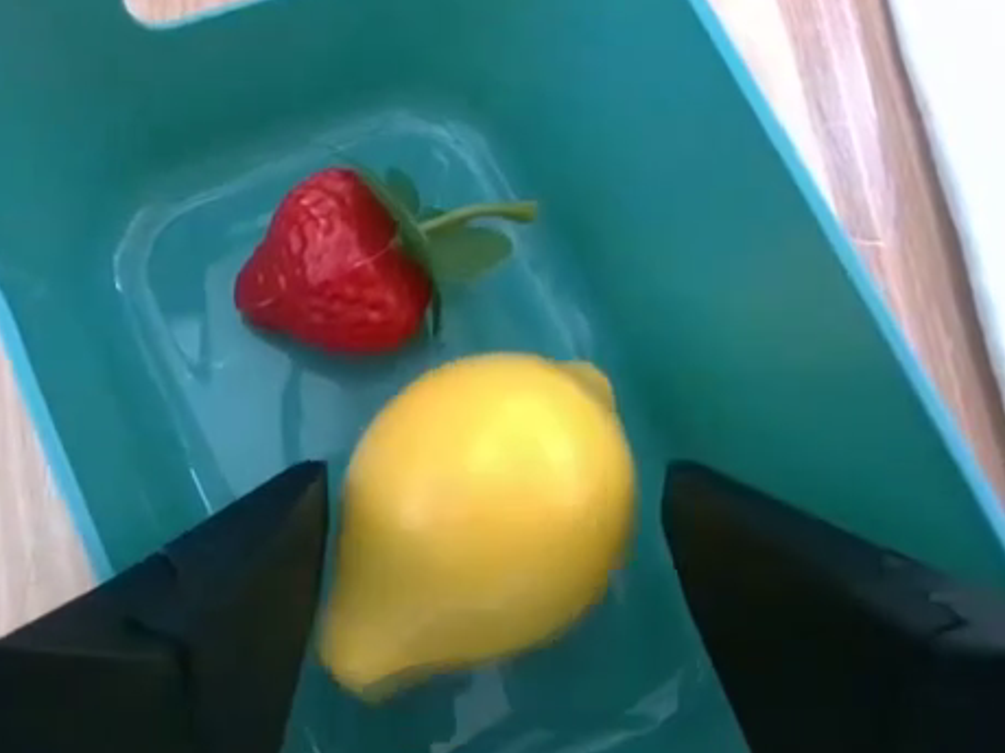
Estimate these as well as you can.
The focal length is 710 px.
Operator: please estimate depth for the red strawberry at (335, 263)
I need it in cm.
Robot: 11.5
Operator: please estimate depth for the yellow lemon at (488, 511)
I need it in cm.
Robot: 9.3
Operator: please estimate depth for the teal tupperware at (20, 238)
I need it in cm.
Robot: 10.3
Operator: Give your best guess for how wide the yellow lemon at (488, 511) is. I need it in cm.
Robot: 4.5
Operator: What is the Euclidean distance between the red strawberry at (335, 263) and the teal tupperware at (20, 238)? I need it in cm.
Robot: 4.6
